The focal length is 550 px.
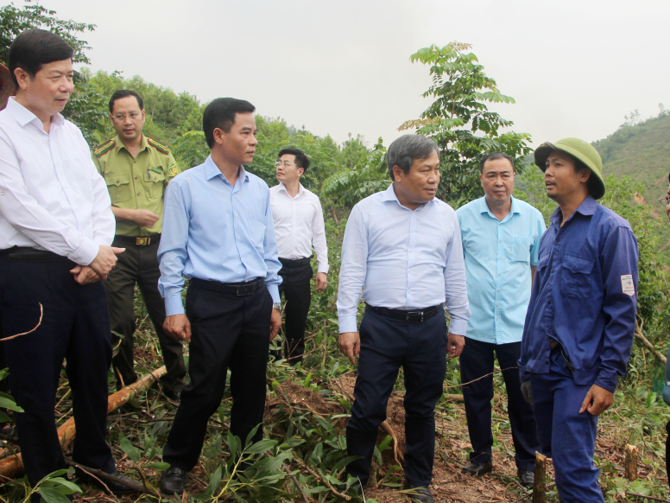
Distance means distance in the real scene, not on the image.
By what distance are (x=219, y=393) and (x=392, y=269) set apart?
44.2 inches

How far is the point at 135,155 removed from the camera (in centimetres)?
410

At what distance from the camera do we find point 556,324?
256 cm

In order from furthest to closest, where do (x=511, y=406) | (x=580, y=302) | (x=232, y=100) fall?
(x=511, y=406), (x=232, y=100), (x=580, y=302)

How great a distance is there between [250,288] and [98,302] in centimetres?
72

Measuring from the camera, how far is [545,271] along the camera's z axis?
109 inches

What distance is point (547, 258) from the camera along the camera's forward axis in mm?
2771

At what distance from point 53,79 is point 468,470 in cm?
327

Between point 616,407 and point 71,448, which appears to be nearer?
point 71,448

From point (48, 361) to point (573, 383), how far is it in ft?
7.57

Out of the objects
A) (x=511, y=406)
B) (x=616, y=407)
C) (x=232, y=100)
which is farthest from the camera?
(x=616, y=407)

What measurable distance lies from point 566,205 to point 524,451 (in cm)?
177

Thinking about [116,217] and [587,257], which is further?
[116,217]

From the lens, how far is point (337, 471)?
302 cm

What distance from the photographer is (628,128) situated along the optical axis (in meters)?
47.2

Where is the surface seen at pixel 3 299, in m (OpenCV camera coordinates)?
(-1.38, 0.20, 2.41)

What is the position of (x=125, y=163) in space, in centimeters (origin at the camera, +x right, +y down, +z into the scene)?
(-150, -63, 407)

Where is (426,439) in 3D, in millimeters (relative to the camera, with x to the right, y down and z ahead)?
(519, 1063, 3143)

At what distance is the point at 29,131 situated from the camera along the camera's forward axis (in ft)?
8.21

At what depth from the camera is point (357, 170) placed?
37.9ft

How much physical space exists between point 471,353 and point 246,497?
5.58 feet

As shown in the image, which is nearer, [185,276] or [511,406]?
[185,276]

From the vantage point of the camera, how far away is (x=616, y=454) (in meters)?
4.17
